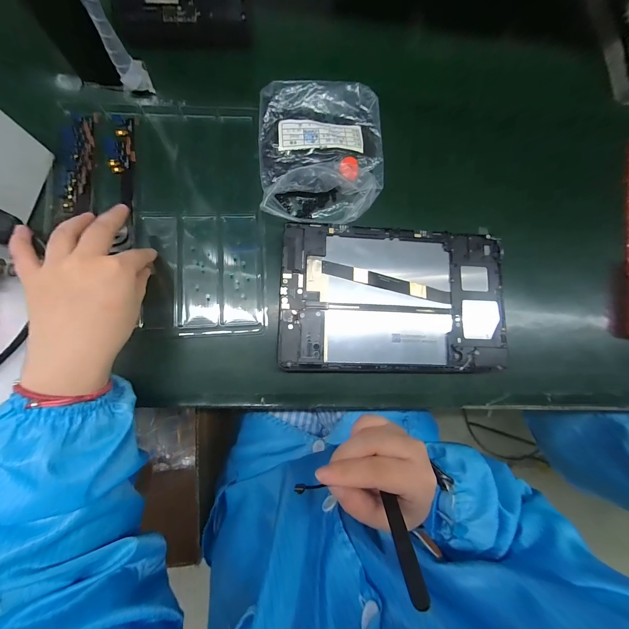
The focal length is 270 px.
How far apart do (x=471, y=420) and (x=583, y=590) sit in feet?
3.159

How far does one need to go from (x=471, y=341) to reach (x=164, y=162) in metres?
0.388

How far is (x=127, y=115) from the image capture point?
309mm

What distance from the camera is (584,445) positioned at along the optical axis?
579 millimetres

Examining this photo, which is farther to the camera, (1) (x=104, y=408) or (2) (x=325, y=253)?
(2) (x=325, y=253)

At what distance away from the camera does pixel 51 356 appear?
0.189 meters

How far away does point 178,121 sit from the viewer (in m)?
0.316

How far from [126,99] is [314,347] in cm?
35.3

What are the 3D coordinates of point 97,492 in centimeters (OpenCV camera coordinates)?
(-15.6, 12.8, 19.5)

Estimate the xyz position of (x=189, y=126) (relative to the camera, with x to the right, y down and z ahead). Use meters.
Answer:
(-0.145, -0.219, 0.316)

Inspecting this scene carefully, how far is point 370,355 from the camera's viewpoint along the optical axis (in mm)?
274

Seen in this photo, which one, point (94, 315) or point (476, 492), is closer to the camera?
point (94, 315)

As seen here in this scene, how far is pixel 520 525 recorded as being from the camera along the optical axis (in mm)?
255

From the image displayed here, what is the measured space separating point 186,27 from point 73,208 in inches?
10.16

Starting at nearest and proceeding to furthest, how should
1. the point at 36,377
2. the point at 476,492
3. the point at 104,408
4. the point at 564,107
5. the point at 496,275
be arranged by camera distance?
the point at 36,377 → the point at 104,408 → the point at 476,492 → the point at 496,275 → the point at 564,107

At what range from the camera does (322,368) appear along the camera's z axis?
0.883 ft

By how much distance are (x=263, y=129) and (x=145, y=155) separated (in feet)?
0.443

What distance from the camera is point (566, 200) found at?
38.5cm

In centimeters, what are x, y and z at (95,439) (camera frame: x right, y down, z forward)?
(-15.8, 9.0, 19.7)

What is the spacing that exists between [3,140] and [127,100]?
0.424 feet

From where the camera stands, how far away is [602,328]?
0.332m

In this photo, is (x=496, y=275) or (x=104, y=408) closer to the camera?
(x=104, y=408)

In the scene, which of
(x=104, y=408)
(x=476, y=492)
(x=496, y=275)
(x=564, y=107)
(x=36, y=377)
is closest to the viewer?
(x=36, y=377)
